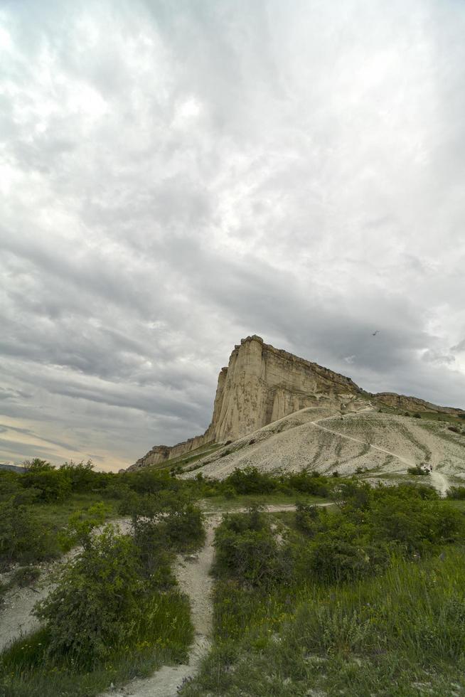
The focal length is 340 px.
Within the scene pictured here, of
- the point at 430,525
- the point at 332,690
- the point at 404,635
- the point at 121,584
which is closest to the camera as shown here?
the point at 332,690

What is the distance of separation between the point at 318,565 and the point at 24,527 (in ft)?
30.5

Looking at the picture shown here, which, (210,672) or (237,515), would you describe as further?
(237,515)

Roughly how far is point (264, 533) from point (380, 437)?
175 feet

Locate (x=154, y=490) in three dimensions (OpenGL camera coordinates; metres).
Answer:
(-5.90, -10.74, -25.84)

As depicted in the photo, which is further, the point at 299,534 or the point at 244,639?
the point at 299,534

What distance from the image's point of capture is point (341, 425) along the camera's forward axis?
65438 millimetres

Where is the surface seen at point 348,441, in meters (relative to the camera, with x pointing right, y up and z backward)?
(19.02, -15.28, -56.19)

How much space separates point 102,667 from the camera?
19.9 ft

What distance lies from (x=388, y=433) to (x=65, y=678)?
63590mm

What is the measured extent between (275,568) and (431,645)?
723cm

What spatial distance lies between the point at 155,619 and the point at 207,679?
4.11 meters

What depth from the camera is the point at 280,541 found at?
1428 cm

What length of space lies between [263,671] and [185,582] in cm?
728

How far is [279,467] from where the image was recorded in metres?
49.1

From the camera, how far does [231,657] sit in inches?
207

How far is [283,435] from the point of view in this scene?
204 ft

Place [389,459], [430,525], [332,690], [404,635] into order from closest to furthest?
[332,690]
[404,635]
[430,525]
[389,459]

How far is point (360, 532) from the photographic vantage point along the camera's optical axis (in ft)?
39.4

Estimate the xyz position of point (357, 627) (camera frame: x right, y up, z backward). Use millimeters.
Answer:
(1712, -3830, -4684)

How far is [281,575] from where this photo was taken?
10352mm

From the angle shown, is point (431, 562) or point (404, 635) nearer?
point (404, 635)

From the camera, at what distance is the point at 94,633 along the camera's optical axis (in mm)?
6688
